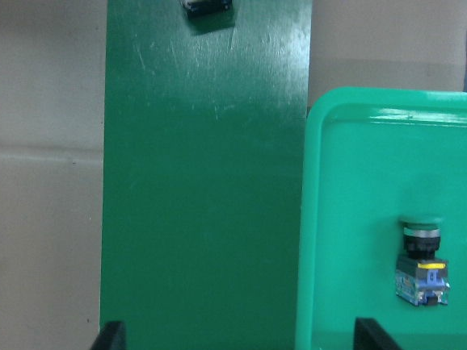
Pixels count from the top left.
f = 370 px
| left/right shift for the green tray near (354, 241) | Right: 123 mm. |
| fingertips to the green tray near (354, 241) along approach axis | 193 mm. |
